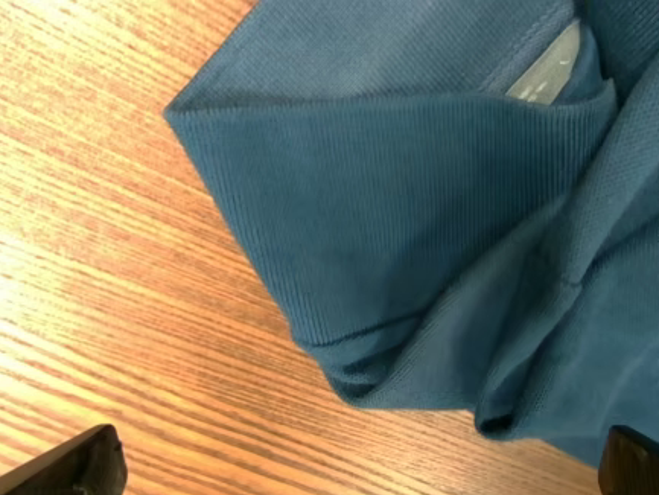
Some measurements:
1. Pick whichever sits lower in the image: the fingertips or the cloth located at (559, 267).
the fingertips
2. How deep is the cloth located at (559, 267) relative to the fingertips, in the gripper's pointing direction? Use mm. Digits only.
79
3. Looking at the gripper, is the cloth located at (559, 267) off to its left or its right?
right
